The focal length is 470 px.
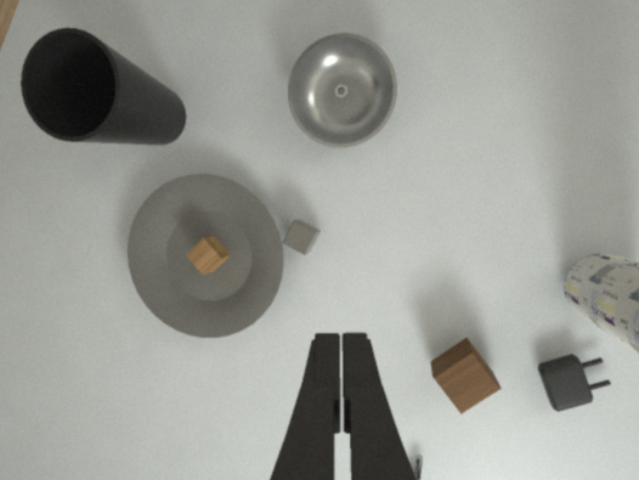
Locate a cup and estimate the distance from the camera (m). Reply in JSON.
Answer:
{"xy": [86, 94], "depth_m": 0.366}

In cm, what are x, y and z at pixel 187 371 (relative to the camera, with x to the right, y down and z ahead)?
(-12.2, 12.2, 43.4)

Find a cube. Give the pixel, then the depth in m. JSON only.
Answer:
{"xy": [301, 236], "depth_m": 0.381}

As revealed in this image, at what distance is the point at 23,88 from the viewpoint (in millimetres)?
317

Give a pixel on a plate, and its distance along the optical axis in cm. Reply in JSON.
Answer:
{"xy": [224, 287], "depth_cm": 41.6}

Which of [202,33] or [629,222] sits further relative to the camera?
[202,33]

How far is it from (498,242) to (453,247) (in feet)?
0.117

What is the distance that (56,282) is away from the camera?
0.452 meters

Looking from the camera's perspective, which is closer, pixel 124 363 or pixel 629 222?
pixel 629 222

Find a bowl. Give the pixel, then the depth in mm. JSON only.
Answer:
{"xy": [351, 72], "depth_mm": 381}

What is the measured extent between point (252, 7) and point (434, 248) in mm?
249

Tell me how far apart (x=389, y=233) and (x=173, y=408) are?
262mm

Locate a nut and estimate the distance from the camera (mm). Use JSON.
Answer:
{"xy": [337, 91], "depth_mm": 379}

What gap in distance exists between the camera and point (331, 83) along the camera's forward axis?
0.385m

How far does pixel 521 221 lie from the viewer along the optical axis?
1.210ft

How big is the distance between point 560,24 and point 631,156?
113 millimetres

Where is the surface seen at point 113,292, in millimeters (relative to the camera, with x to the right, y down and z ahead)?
(-192, 49, 442)

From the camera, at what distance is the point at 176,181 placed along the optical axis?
0.406 m

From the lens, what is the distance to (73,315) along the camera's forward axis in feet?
1.483

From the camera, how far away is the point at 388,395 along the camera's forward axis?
400mm

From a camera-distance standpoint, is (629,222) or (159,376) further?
(159,376)

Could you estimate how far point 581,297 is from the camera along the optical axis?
12.80 inches
